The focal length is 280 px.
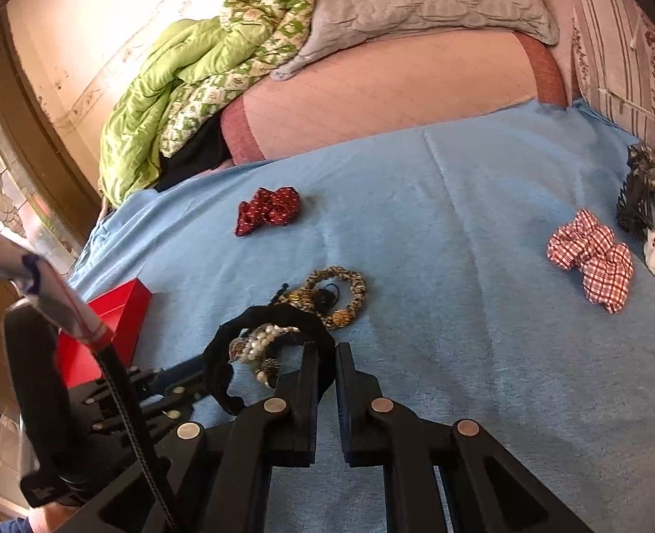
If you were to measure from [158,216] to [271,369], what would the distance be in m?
0.514

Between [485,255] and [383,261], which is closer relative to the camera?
[485,255]

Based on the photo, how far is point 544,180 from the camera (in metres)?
0.244

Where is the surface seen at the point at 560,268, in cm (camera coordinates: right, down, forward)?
(19.7, -0.1, 17.4)

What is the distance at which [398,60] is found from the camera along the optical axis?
416 millimetres

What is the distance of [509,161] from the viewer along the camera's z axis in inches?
11.39

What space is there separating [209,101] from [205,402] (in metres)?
0.606

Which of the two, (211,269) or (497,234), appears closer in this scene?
(497,234)

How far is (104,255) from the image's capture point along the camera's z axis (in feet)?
1.618

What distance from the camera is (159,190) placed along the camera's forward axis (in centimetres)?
63.2

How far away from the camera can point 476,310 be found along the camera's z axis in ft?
0.602

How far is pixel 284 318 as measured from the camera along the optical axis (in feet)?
0.380

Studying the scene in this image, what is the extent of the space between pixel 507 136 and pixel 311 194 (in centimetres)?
32.3

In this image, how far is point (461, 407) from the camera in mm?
141

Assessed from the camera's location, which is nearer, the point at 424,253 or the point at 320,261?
the point at 424,253

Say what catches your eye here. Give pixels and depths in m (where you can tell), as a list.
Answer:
- green quilt [168,100]: 0.572 m
- black scrunchie [222,373]
- grey pillow [417,0]
- red checked scrunchie [594,255]

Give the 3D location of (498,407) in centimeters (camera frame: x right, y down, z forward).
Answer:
(10.5, 8.4, 13.0)

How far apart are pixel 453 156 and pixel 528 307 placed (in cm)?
24.9
